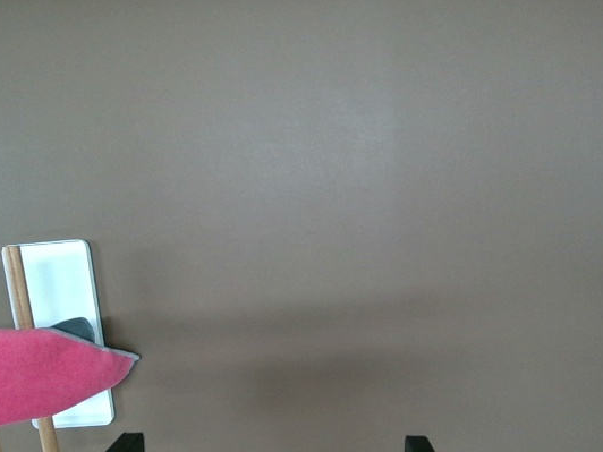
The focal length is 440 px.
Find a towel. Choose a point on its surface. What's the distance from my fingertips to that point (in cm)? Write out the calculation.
Where the fingertips would meet: pixel (277, 441), depth ≈ 16.4 cm
Towel: pixel (2, 377), depth ≈ 42.2 cm
Ahead = object depth − fingertip depth = 42.2 − 16.4 = 25.8 cm
Right of the fingertips ≈ -28.3 cm
Down from the fingertips ≈ 3.7 cm
Total distance = √(ahead² + right² + down²) = √(25.8² + (-28.3)² + 3.7²) = 38.5 cm
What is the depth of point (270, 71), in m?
0.501
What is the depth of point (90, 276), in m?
0.538
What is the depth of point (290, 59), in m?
0.498
